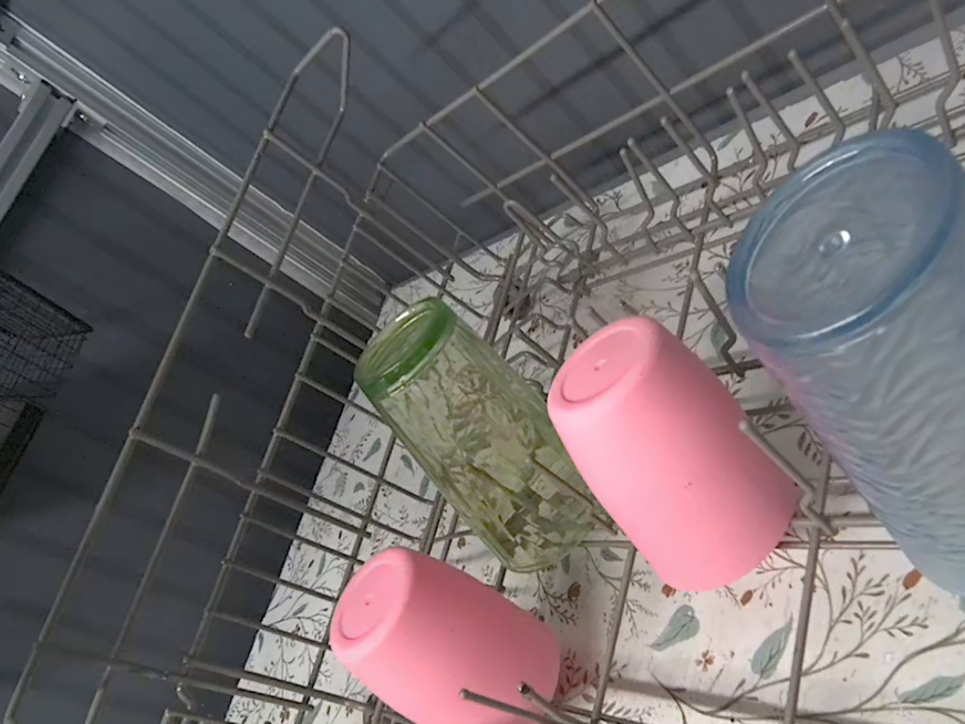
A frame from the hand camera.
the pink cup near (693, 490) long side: 120 millimeters
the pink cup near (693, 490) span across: 70 millimeters
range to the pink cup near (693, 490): 309 millimeters
